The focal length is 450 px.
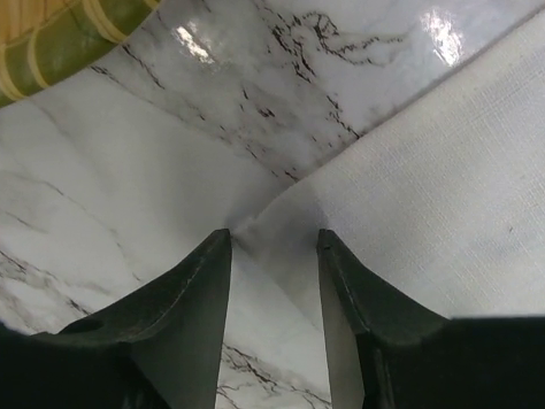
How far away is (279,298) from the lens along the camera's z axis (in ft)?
0.545

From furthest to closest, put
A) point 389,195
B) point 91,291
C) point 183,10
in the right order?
point 91,291, point 389,195, point 183,10

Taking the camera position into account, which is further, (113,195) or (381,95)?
(113,195)

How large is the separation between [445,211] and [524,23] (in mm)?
59

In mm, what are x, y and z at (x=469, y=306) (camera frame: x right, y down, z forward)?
(71, 36, 160)

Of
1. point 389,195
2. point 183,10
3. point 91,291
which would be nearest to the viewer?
point 183,10

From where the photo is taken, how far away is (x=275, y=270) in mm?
160

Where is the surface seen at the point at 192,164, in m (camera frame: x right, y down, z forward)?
(-0.025, -0.013, 0.144)

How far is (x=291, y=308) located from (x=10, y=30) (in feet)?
0.399

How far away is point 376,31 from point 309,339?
4.49 inches

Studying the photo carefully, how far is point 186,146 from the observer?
141 millimetres

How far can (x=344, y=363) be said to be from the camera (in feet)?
0.268

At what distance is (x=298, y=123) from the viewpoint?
0.438ft

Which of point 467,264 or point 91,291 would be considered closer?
point 467,264

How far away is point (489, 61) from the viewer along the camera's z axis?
11.9cm

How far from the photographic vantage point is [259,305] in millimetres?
169

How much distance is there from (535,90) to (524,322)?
0.368 feet

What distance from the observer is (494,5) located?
0.369 feet

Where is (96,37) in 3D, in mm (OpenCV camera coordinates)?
(-34, -33, 88)

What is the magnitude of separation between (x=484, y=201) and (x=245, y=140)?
7.8 centimetres

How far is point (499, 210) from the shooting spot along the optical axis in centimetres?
14.1

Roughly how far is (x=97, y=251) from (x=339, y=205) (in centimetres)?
8.8
